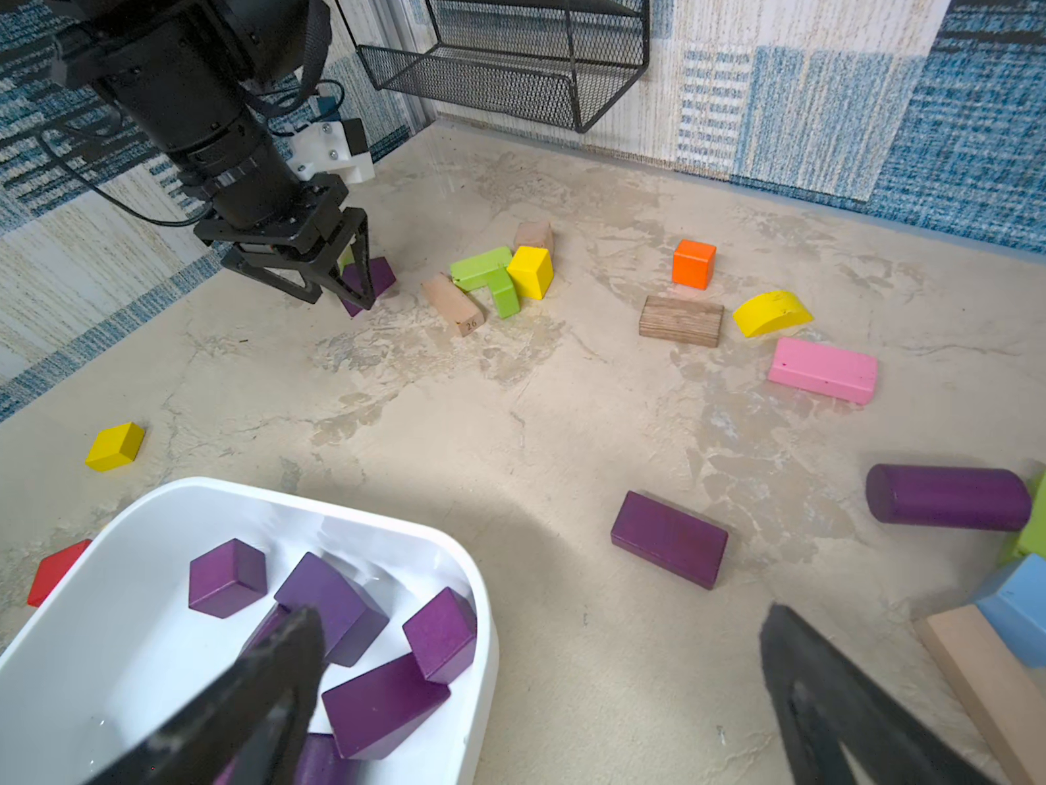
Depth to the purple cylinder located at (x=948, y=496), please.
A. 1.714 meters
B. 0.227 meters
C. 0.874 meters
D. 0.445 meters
B.

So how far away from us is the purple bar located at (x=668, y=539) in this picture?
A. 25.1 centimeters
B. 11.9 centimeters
A.

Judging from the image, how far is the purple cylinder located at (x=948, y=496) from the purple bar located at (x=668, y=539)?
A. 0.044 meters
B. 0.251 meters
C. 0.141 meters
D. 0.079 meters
C.

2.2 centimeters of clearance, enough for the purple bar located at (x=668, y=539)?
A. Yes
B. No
B.

